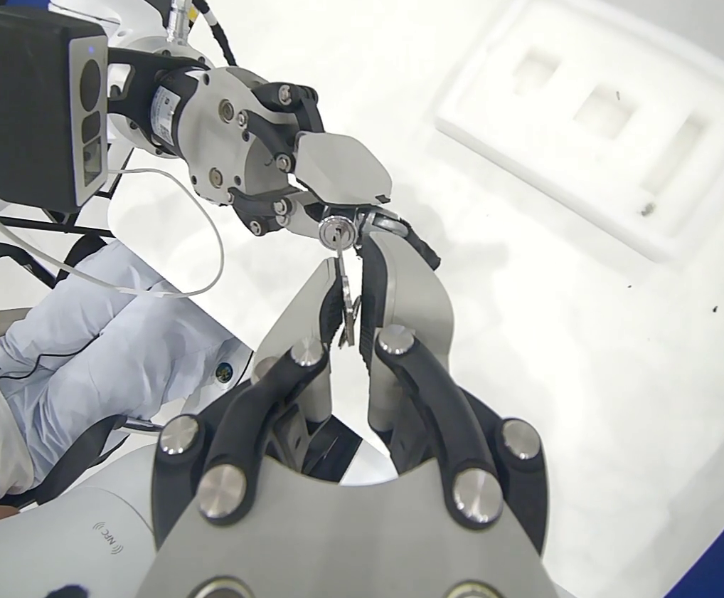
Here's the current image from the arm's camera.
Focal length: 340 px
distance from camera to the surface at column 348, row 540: 58 millimeters
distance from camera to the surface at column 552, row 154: 357 millimeters
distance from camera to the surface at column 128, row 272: 708 millimeters
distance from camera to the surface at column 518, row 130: 364 millimeters
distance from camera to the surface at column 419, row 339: 100 millimeters
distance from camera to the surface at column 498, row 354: 425 millimeters
